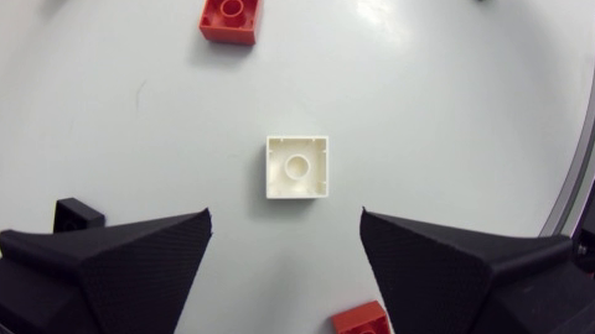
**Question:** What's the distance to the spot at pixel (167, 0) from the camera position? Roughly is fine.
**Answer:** 15 cm

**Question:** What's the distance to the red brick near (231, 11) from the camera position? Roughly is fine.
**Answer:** 14 cm

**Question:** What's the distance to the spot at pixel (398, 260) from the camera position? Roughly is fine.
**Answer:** 8 cm

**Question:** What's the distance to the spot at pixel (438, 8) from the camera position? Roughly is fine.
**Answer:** 17 cm

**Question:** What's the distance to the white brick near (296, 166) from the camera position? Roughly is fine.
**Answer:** 16 cm

